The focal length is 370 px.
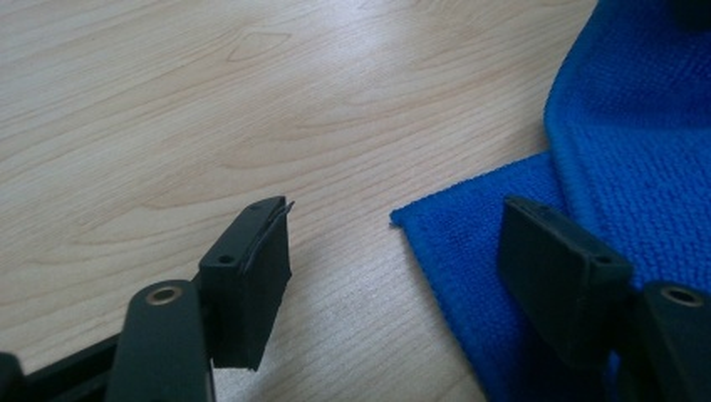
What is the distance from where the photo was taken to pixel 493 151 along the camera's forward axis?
0.449ft

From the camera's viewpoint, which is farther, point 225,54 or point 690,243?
point 225,54

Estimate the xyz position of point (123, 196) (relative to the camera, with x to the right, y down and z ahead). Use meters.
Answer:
(-0.082, -0.002, 0.127)

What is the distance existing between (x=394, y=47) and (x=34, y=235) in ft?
0.51

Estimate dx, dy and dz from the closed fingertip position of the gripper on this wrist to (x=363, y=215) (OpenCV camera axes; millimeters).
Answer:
(-7, -3, 11)

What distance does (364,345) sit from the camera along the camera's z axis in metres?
0.10

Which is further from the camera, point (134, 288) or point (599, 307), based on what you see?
point (134, 288)

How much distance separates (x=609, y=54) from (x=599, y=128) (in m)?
0.02

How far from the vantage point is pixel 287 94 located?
0.492 ft

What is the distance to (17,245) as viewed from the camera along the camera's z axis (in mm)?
118

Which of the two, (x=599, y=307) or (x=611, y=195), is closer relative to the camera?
(x=599, y=307)

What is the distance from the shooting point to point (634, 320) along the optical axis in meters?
0.06

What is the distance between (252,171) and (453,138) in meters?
0.08

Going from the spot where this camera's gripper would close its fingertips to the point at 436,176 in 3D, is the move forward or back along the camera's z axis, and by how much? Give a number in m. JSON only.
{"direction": "forward", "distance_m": 0.018}

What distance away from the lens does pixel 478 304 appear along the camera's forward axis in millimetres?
98

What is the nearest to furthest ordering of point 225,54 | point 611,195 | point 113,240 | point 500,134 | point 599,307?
point 599,307, point 611,195, point 113,240, point 500,134, point 225,54

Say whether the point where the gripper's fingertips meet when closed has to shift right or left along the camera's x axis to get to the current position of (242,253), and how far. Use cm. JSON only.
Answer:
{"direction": "left", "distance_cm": 3.1}

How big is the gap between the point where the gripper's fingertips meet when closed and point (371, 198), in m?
0.02

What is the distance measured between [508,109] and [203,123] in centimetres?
12.2

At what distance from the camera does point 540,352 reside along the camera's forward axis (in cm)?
8.4

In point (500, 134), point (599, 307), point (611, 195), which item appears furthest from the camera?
point (500, 134)

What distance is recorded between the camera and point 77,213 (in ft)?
0.41

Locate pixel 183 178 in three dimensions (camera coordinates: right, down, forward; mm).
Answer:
(-62, -8, 131)

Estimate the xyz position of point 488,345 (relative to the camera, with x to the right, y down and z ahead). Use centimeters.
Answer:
(3.5, 3.8, 9.4)

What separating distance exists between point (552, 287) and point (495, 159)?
7.1cm

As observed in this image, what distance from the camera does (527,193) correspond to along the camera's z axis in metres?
0.10

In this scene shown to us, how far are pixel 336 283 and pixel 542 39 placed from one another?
0.15m
